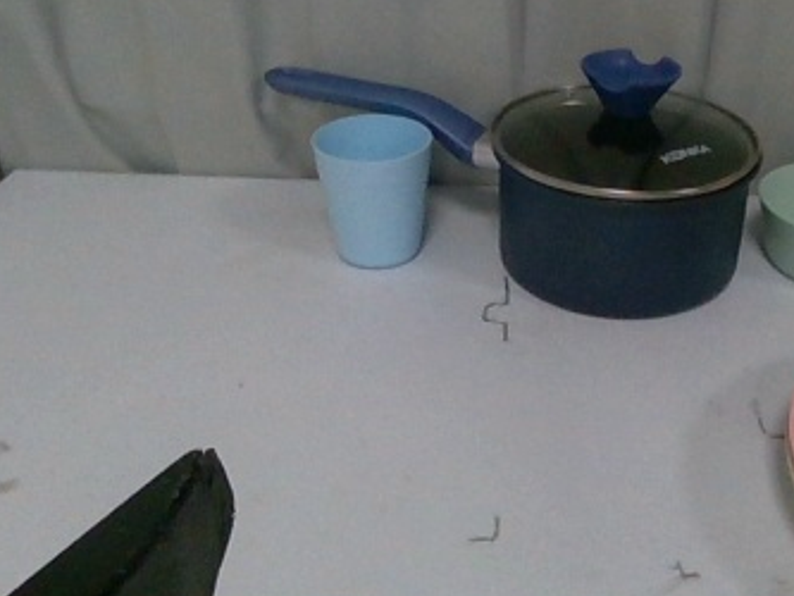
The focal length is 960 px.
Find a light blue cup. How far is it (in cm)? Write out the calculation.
Pixel: (370, 156)
Opposite edges: (373, 115), (373, 268)
Size in the image = 268 - 115 = 153 px
Real size ≈ 10.3 cm
Depth = focal length · real size / size in the image = 960 · 10.3 / 153 = 64.6 cm
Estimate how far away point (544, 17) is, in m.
0.638
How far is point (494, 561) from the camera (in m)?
0.419
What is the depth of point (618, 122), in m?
0.603
